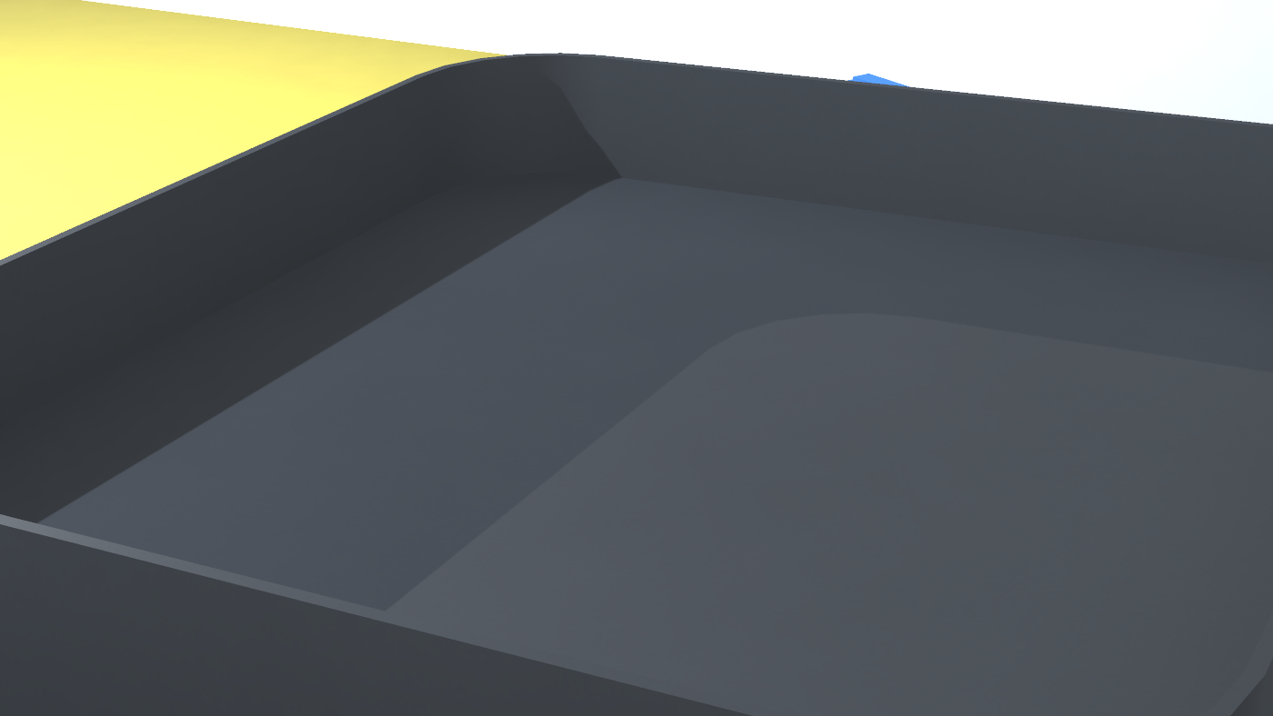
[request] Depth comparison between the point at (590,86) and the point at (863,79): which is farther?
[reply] Between the point at (863,79) and the point at (590,86), the one that lies farther from the camera is the point at (863,79).
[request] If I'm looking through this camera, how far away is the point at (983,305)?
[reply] The camera depth at the point at (983,305) is 386mm.
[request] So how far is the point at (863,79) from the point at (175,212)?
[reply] From the point at (863,79) to the point at (175,212) it is 225mm.
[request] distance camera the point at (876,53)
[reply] The point at (876,53) is at a depth of 2652mm.
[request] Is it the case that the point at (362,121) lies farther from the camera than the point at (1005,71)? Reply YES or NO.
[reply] NO.
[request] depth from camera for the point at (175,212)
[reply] The camera sees the point at (175,212) at a depth of 381mm.
